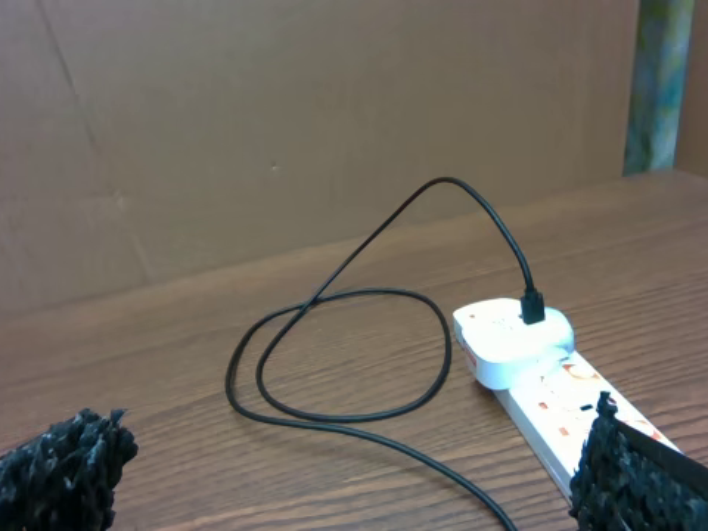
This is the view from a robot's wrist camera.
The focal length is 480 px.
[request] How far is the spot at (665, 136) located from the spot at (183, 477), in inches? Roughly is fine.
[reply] about 29 in
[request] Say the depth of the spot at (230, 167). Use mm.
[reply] about 581 mm
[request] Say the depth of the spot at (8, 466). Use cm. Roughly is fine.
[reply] about 7 cm
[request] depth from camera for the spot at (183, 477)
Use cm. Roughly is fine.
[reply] about 33 cm
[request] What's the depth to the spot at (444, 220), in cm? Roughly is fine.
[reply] about 64 cm
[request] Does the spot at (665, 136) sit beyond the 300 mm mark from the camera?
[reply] yes
